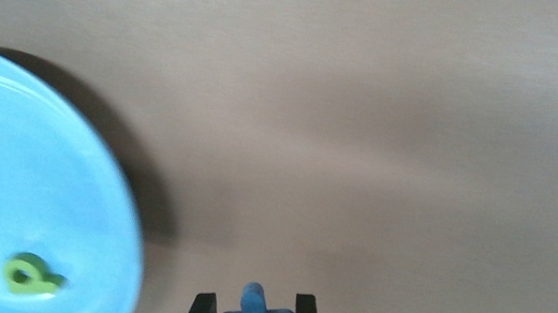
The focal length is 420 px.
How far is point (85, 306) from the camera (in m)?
0.248
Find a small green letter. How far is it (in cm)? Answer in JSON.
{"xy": [27, 273], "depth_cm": 24.8}
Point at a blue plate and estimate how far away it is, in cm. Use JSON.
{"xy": [34, 211], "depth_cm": 23.6}
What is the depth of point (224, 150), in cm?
21.8
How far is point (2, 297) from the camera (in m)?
0.255
